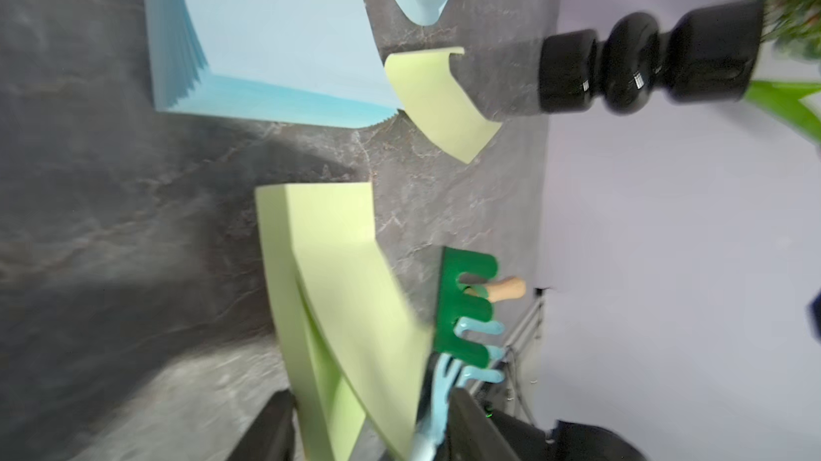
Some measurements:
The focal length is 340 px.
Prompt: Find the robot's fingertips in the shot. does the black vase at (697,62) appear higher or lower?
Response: higher

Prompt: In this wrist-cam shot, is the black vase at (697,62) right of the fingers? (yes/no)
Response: yes

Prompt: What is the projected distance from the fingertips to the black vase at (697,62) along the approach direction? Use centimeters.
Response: ~29.5cm

